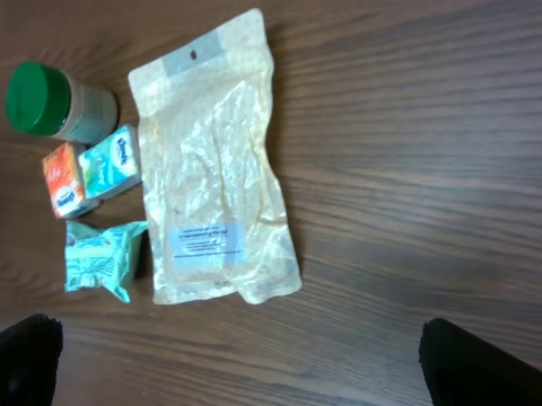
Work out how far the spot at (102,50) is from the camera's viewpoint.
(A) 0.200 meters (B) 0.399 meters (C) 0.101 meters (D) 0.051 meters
(B) 0.399 meters
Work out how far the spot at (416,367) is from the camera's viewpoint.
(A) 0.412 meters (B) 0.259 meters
(B) 0.259 meters
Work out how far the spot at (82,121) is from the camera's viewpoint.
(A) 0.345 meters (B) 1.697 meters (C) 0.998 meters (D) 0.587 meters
(A) 0.345 meters
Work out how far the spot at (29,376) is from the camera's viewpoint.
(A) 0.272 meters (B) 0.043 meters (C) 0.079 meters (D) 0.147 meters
(C) 0.079 meters
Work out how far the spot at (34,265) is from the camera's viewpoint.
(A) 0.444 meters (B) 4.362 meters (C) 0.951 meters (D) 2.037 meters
(A) 0.444 meters
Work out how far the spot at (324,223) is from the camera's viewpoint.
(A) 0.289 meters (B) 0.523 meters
(A) 0.289 meters
